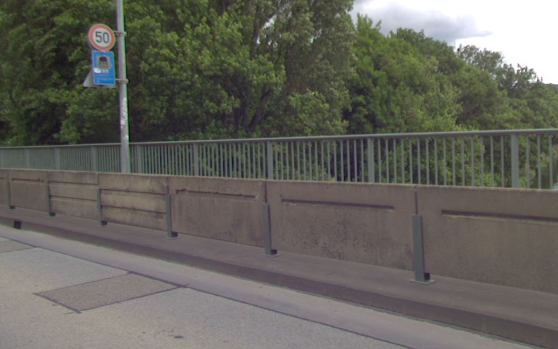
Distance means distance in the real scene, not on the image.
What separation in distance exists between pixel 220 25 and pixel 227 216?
67.3 ft

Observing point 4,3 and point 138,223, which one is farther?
point 4,3

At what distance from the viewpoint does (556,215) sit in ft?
13.3

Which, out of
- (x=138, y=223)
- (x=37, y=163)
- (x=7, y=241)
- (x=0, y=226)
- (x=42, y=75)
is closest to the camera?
(x=138, y=223)

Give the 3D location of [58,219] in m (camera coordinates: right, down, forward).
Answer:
(-4.01, 0.78, 11.80)

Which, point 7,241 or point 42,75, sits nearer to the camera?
point 7,241

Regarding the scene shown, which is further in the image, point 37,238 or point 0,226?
point 0,226

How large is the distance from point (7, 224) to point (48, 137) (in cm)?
1808

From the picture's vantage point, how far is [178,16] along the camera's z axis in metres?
25.9

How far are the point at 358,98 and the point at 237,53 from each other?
21.6 metres

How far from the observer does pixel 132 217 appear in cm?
903

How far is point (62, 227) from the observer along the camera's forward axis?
34.4ft

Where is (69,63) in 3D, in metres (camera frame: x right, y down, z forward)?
(-9.71, -5.13, 29.46)

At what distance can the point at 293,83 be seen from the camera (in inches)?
1224

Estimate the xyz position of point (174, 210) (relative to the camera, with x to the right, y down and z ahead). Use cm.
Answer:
(-134, 45, 816)

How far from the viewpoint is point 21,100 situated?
2863 cm

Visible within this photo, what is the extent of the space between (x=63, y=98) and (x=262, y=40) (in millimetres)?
9072

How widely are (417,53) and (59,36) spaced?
4111 cm

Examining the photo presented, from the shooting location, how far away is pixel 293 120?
2727 centimetres

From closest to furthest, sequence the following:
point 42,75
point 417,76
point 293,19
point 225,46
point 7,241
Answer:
point 7,241
point 225,46
point 42,75
point 293,19
point 417,76

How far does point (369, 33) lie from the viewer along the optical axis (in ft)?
188

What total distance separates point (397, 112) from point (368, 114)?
2.49 m

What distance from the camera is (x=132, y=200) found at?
8.99 meters
